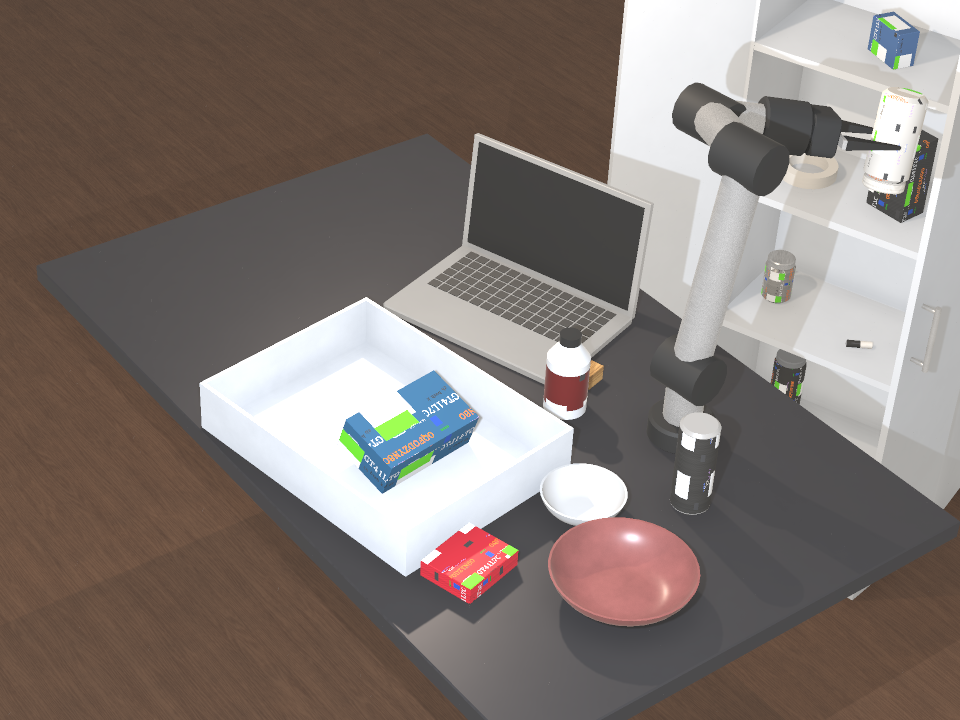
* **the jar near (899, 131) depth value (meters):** 2.7
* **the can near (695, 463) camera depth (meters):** 2.5
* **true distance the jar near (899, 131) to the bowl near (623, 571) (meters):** 0.7
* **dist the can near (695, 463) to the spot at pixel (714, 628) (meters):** 0.2
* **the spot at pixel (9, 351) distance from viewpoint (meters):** 4.3
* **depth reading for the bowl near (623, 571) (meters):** 2.5
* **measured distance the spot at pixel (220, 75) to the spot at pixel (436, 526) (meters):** 3.1
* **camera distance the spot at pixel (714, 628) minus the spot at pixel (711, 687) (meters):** -1.2
